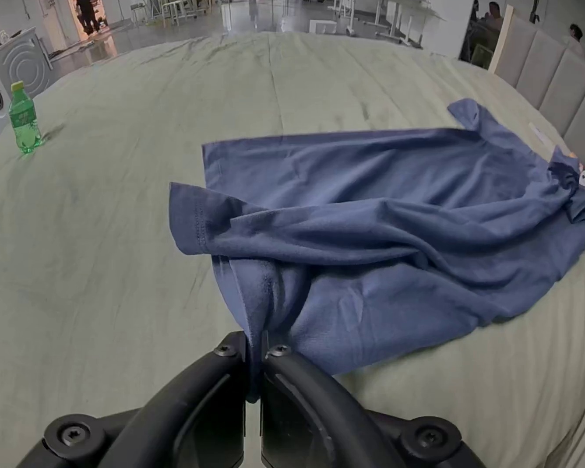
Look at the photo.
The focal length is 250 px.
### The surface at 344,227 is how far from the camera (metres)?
0.178 metres, roughly.

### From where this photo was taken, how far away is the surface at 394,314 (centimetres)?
The camera is 16.8 centimetres from the surface at 394,314.

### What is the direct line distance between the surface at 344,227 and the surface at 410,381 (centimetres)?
About 13.6 centimetres.

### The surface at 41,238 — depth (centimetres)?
It's about 19.5 centimetres away.

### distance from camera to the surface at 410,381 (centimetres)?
16.6 centimetres, roughly.

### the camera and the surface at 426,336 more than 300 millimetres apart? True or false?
False

